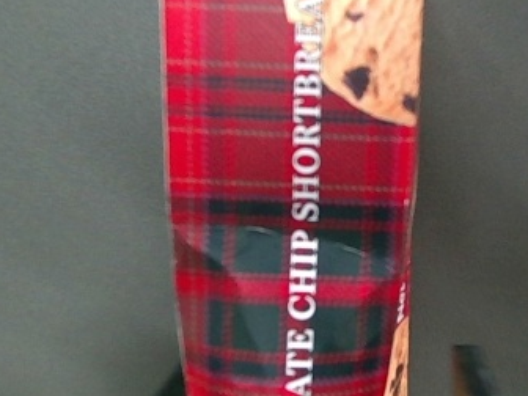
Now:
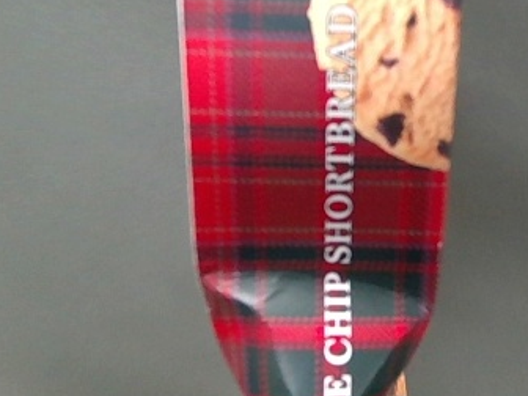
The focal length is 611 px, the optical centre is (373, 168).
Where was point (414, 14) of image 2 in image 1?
moved
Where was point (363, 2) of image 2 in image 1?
moved
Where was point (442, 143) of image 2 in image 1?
moved
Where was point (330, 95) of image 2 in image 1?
moved
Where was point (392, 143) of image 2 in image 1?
moved
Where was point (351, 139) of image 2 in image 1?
moved
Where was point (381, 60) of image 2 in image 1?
moved
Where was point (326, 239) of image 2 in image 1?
moved
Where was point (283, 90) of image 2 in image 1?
moved
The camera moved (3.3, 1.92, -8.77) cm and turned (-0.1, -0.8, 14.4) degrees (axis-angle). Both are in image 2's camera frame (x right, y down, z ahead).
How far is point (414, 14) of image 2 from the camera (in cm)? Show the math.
Same point in image 1: it moved, so can't triangulate
Depth ≈ 9.2 cm
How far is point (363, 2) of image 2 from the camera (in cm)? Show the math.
Same point in image 1: it moved, so can't triangulate
Depth ≈ 9.1 cm
